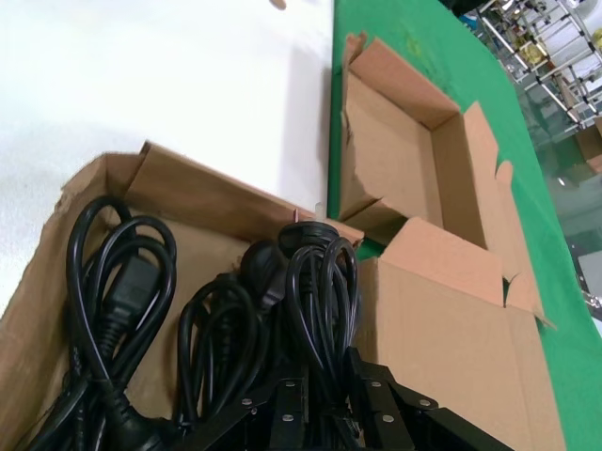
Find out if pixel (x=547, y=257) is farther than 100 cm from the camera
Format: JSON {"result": false}
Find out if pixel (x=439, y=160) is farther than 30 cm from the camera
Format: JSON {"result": true}
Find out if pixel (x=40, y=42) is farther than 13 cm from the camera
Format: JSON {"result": true}
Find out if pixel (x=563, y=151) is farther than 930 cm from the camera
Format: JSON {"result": false}
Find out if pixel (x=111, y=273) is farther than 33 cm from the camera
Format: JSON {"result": false}
